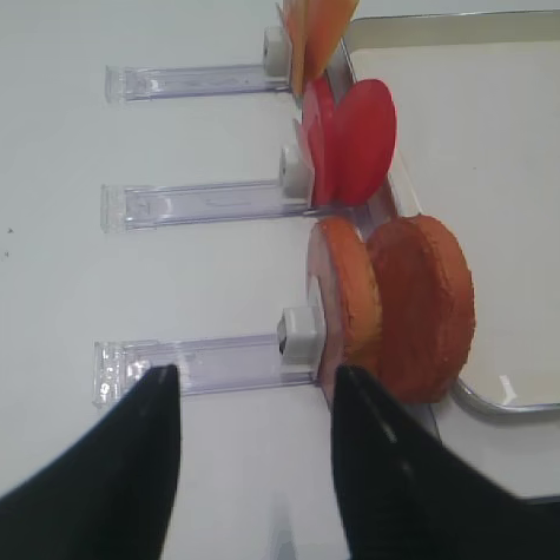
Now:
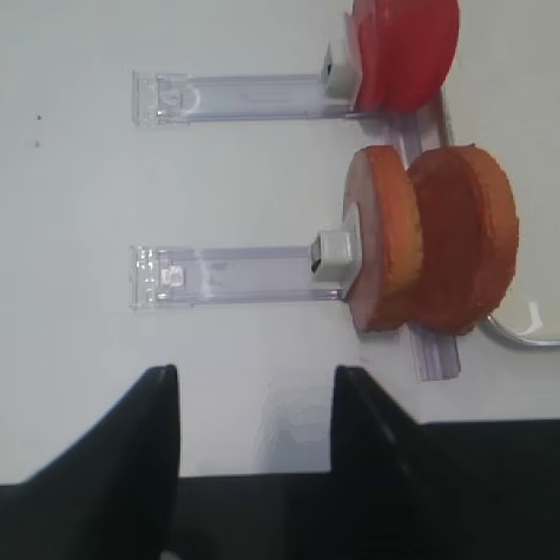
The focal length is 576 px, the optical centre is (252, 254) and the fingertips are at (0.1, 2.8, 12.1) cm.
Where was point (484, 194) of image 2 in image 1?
[434, 250]
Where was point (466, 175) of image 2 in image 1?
[415, 236]
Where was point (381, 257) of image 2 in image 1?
[342, 315]
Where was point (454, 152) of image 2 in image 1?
[402, 220]
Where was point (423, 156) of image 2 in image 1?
[376, 231]
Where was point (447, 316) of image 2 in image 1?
[418, 380]
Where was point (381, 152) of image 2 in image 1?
[333, 221]
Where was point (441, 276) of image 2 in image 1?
[406, 339]
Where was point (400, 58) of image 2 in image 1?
[345, 151]
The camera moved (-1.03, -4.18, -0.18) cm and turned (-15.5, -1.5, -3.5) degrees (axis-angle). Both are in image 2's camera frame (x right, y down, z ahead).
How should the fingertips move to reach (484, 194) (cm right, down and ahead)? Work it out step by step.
In image 1: (434, 250)
Lens distortion: small
With the camera's turn undone = (434, 250) rotated by (15.5, 1.5, 3.5) degrees = (463, 102)
Shift in y = 102 - 194 = -92 px
Pixels from centre = 102 - 254 = -152 px
Depth = (focal length * move down - pixels from centre * move ahead) / shift = (576 * (-4.18) - (-152) * (-0.18)) / (-92) = (-2407.68 - 27.36) / (-92) = -2435.04 / (-92) = 26.5 cm
Right of the camera = (x - centre x) * depth / focal length = (484 - 252) * 26.5 / 576 = 10.7 cm
Down from the camera = (y - centre y) * depth / focal length = (194 - 254) * 26.5 / 576 = -2.8 cm
Offset = (right, down, depth) - fingertips = (10.7, -2.8, 26.5) - (0.1, 2.8, 12.1) = (10.6, -5.6, 14.4) cm
Between the fingers? no
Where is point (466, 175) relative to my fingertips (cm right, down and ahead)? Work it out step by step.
In image 1: (415, 236)
Lens distortion: small
With the camera's turn undone = (415, 236) rotated by (15.5, 1.5, 3.5) degrees = (445, 85)
Shift in y = 85 - 175 = -90 px
Pixels from centre = 85 - 254 = -169 px
Depth = (focal length * move down - pixels from centre * move ahead) / shift = (576 * (-4.18) - (-169) * (-0.18)) / (-90) = (-2407.68 - 30.42) / (-90) = -2438.1 / (-90) = 27.1 cm
Right of the camera = (x - centre x) * depth / focal length = (466 - 252) * 27.1 / 576 = 10.1 cm
Down from the camera = (y - centre y) * depth / focal length = (175 - 254) * 27.1 / 576 = -3.7 cm
Offset = (right, down, depth) - fingertips = (10.1, -3.7, 27.1) - (0.1, 2.8, 12.1) = (10.0, -6.5, 15.0) cm
Between the fingers? no
